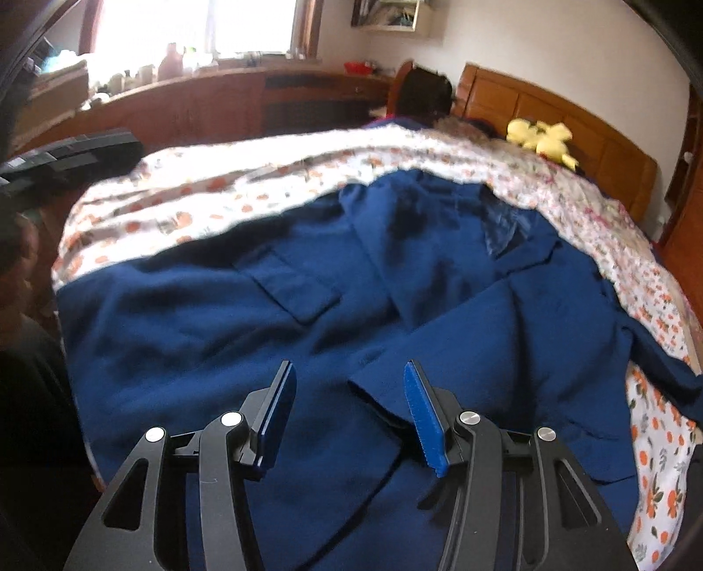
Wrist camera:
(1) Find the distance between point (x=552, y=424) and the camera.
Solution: About 13.6 cm.
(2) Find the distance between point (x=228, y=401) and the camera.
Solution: About 14.0 cm.
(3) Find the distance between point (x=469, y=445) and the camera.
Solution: About 6.6 cm.
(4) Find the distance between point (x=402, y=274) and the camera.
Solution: About 24.2 cm.
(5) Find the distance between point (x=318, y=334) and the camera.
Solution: About 19.5 cm.
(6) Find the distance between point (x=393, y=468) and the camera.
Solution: About 12.7 cm.
